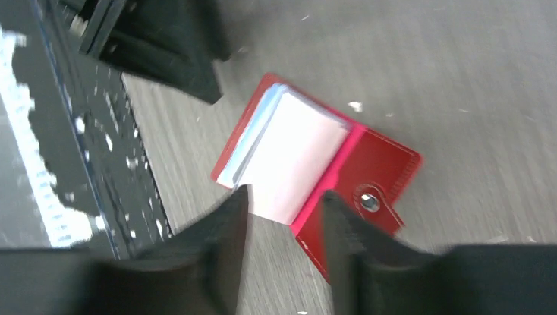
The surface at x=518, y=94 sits 23.6 cm from the camera.
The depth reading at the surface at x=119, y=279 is 3.9 cm.
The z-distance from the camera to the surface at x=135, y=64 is 20.2 cm.
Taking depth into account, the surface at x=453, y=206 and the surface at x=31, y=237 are 39.4 cm apart.
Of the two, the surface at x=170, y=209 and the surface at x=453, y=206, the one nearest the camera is the surface at x=453, y=206.
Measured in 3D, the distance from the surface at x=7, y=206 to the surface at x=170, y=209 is 17.5 cm.
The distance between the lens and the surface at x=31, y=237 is 33.4 cm.
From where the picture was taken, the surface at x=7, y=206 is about 33.6 cm away.
